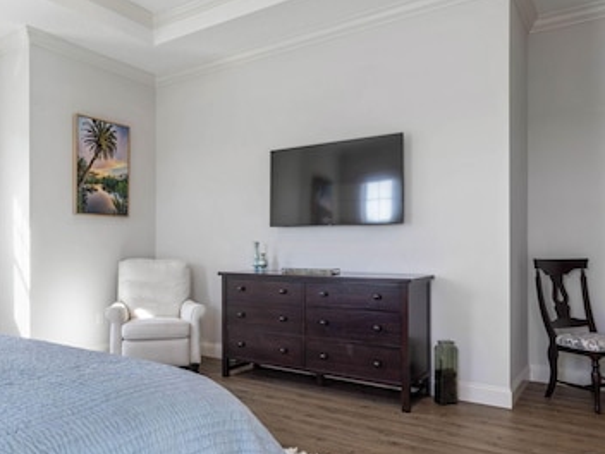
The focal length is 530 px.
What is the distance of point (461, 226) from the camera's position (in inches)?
151

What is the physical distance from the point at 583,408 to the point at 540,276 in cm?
95

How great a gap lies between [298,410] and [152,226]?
261 centimetres

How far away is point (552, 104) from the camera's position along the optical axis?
432 cm

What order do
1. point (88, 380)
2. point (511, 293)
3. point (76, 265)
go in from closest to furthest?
point (88, 380) → point (511, 293) → point (76, 265)

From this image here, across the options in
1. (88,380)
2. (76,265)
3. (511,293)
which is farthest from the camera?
(76,265)

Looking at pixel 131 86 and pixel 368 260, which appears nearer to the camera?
pixel 368 260

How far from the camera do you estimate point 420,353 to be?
3747mm

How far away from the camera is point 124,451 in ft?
3.41

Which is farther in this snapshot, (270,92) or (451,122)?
(270,92)

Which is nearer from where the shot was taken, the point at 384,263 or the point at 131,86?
the point at 384,263

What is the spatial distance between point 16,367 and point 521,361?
11.9 ft

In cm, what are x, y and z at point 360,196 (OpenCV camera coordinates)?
(41, -22, 411)

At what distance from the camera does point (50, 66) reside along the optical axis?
4.19 m

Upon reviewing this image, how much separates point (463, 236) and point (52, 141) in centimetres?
324

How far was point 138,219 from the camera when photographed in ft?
16.6

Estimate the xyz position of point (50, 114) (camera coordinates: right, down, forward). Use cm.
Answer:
(-208, -93, 418)

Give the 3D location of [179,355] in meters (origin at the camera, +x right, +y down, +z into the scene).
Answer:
(-0.99, 1.02, 4.11)

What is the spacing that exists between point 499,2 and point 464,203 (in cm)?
130

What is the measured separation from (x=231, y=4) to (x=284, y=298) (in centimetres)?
225

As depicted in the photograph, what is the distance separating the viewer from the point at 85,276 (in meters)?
4.42

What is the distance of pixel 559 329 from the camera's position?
410cm

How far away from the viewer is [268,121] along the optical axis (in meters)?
4.66
